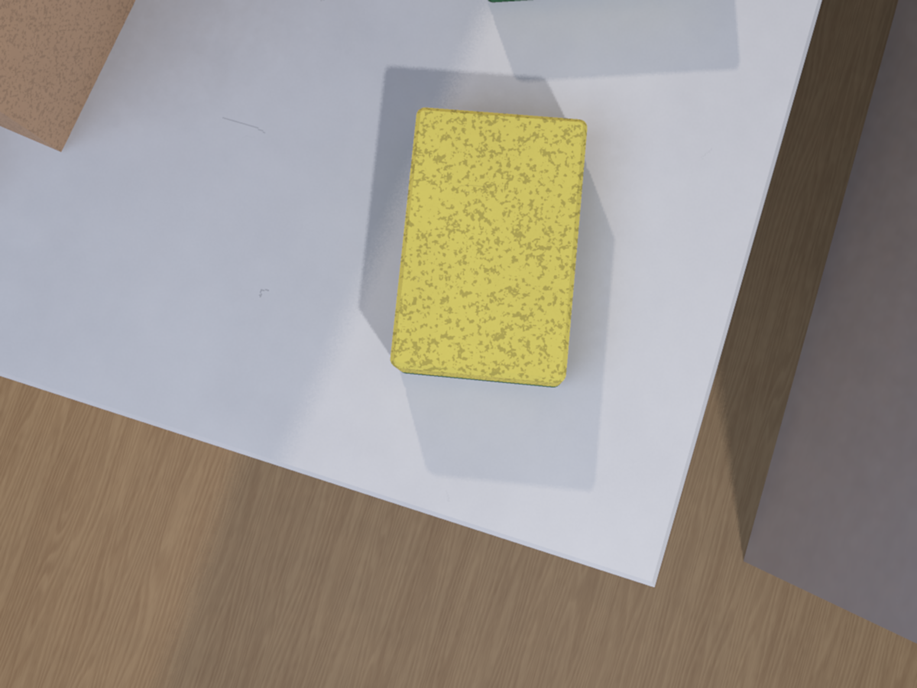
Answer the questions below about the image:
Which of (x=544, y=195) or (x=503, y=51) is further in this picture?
(x=503, y=51)

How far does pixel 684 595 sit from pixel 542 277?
0.91m

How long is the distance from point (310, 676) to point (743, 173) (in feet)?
3.21

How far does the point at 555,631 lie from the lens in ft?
3.80

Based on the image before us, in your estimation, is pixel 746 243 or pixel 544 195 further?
pixel 746 243

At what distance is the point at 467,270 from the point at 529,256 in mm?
26

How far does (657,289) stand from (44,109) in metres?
0.28

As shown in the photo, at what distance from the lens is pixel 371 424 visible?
1.279 ft

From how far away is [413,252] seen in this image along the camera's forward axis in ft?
1.20

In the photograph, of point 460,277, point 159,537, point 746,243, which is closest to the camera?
point 460,277

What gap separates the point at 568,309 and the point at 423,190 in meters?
0.08

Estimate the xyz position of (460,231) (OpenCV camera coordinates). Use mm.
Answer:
(1, -46, 365)

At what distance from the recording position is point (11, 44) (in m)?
0.35

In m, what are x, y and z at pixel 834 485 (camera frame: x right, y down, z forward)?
(0.388, 0.145, 0.927)

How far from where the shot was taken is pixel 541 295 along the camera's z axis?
36.1cm

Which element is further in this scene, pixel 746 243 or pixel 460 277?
pixel 746 243

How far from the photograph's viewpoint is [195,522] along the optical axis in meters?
1.20

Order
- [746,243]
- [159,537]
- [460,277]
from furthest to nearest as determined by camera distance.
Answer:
[159,537] > [746,243] > [460,277]

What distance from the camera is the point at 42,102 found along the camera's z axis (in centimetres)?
38.4

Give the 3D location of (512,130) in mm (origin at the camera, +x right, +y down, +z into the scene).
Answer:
(22, -88, 369)

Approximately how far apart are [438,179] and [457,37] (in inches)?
3.24

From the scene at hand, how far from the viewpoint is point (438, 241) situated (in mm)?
365

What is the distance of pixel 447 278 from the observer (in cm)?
36.3
